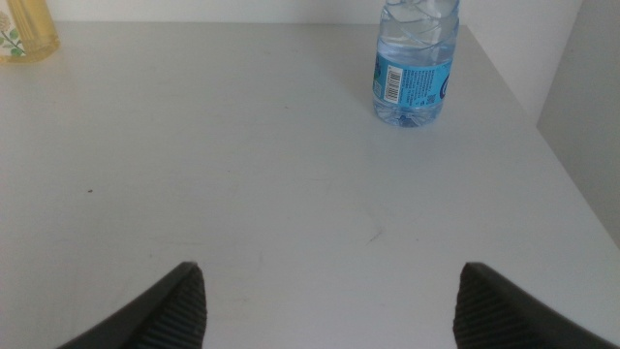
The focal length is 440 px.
> Do we move right or left to line up with the blue-capped bottle at (418, 29)?
Right
> In the gripper's frame of reference, is the blue-capped bottle at (418, 29) up or down from the jaws' axis, and how much?
Up: 2.3 inches
